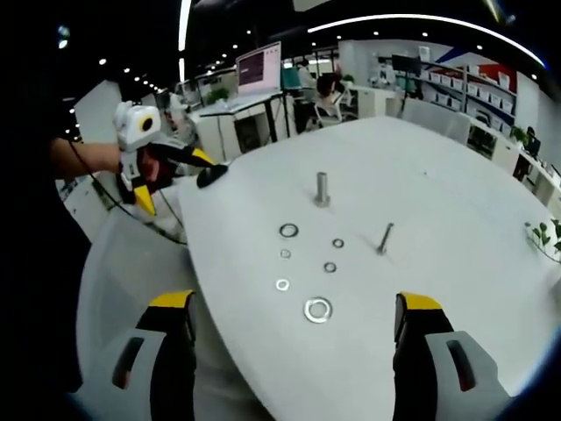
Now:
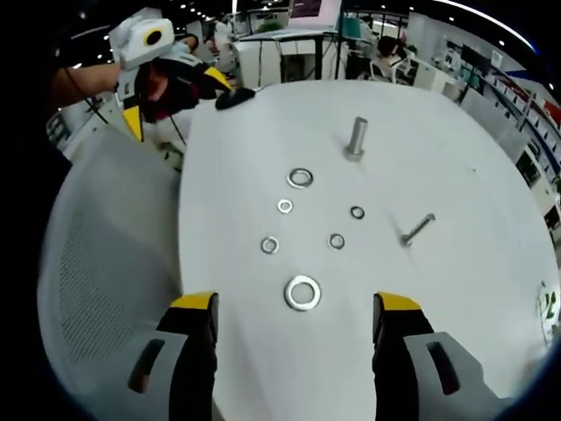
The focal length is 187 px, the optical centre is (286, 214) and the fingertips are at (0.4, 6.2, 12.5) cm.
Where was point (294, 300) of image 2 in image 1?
[313, 316]
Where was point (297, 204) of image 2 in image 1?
[292, 250]
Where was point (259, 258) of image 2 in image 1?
[276, 295]
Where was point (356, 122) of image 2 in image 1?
[318, 176]
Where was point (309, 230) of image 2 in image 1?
[307, 266]
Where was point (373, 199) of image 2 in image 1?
[347, 228]
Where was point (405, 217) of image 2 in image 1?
[373, 233]
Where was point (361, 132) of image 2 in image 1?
[324, 183]
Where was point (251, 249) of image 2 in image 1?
[268, 291]
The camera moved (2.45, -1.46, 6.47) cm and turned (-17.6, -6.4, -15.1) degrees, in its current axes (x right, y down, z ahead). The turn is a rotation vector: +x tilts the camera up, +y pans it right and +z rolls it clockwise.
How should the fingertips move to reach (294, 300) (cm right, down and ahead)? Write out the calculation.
Match in image 1: (313, 316)
Lens distortion: too large to triangulate
Depth by eye ≈ 16.2 cm
Right of the camera ≈ 0.7 cm
Down from the camera ≈ 8.0 cm
From the fingertips = (right, down, depth) − fingertips = (0.7, 8.0, 16.2) − (0.4, 6.2, 12.5) = (0.3, 1.8, 3.7) cm
Between the fingers? no
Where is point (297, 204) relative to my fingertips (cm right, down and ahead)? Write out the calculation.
Match in image 1: (292, 250)
Lens distortion: small
Without the rotation = (292, 250) rotated by (17.6, 6.4, 15.1) degrees = (311, 196)
Parallax in x = 311 − 297 = 14 px
Pixels from centre = 311 − 286 = 25 px
Depth = (focal length × move right − pixels from centre × move ahead) / parallax = (187 × 2.45 − 25 × 6.47) / 14 = (458.15 − 161.75) / 14 = 296.4 / 14 = 21.2 cm
Right of the camera = (x − centre x) × depth / focal length = (297 − 286) × 21.2 / 187 = 1.2 cm
Down from the camera = (y − centre y) × depth / focal length = (204 − 214) × 21.2 / 187 = -1.1 cm
From the fingertips = (right, down, depth) − fingertips = (1.2, -1.1, 21.2) − (0.4, 6.2, 12.5) = (0.8, -7.3, 8.7) cm
Between the fingers? no
